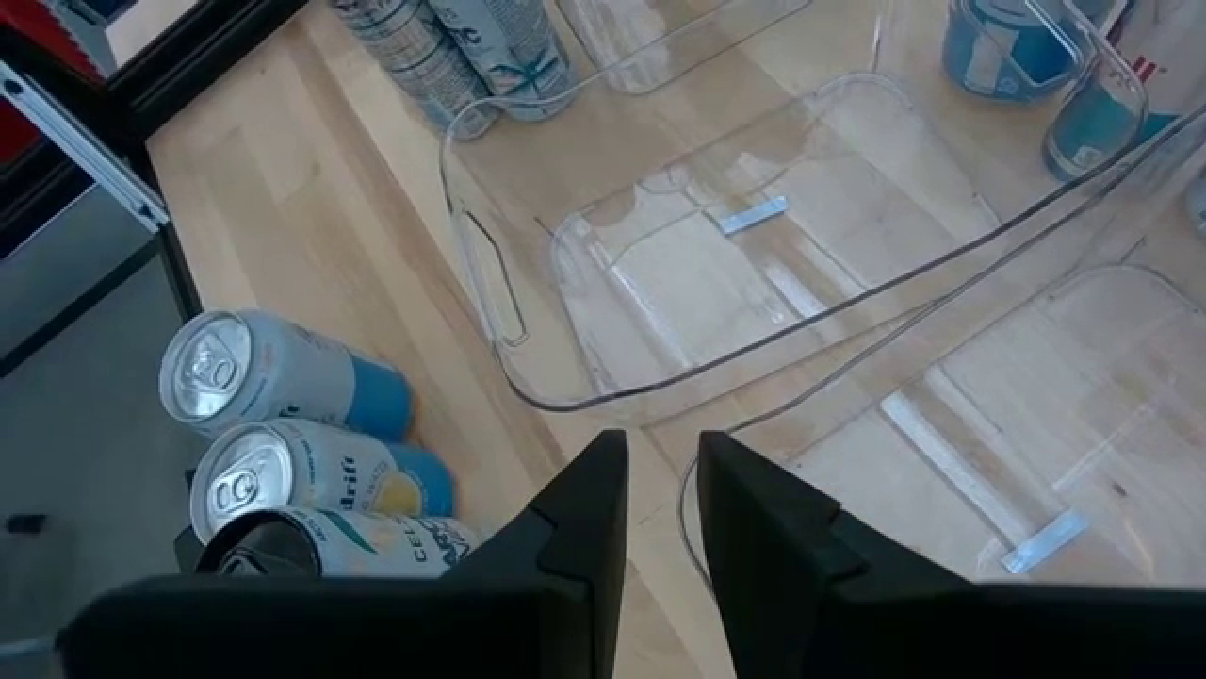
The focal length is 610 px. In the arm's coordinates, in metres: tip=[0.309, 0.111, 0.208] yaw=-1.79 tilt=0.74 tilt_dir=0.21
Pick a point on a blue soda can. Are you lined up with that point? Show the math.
Blue soda can: pixel (504, 34)
Going straight down, the gripper lands at: (781, 501)
Offset right in the picture ≈ -0.130 m
Offset up in the picture ≈ 0.267 m
Picture right, in the arm's axes = (cos(yaw), sin(yaw)) = (cos(-1.79), sin(-1.79)) = (-0.217, -0.976)
Picture up, in the arm's axes = (-sin(yaw), cos(yaw)) = (0.976, -0.217)
Move = offset right * picture right + offset up * picture up = -0.130 * (-0.217, -0.976) + 0.267 * (0.976, -0.217) = (0.289, 0.069) m
Goal = tip + move = (0.309, 0.111) + (0.289, 0.069) = (0.598, 0.180) m
Distance to move = sqrt(0.289^2 + 0.069^2) = 0.297 m
Lined up (within 0.02 m)? 0.297 >= 0.02, so no
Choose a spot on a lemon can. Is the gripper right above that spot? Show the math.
Lemon can: pixel (287, 461)
Going straight down, the gripper lands at: (781, 501)
Offset right in the picture ≈ -0.184 m
Offset up in the picture ≈ 0.013 m
Picture right, in the arm's axes = (cos(yaw), sin(yaw)) = (cos(-1.79), sin(-1.79)) = (-0.217, -0.976)
Picture up, in the arm's axes = (-sin(yaw), cos(yaw)) = (0.976, -0.217)
Move = offset right * picture right + offset up * picture up = -0.184 * (-0.217, -0.976) + 0.013 * (0.976, -0.217) = (0.053, 0.177) m
Goal = tip + move = (0.309, 0.111) + (0.053, 0.177) = (0.362, 0.288) m
Distance to move = sqrt(0.053^2 + 0.177^2) = 0.185 m
Lined up (within 0.02 m)? 0.185 >= 0.02, so no
